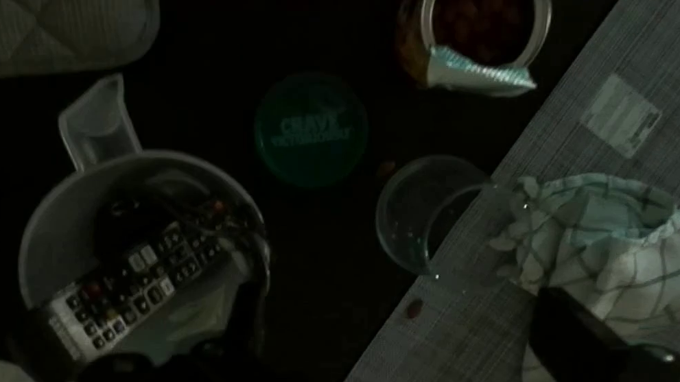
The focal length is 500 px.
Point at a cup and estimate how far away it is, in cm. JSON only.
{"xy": [53, 234], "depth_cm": 27.3}
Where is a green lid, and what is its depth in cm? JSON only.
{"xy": [311, 131], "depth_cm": 37.2}
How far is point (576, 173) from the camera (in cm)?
41.3
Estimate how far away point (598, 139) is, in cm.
40.8
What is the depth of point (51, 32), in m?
0.327
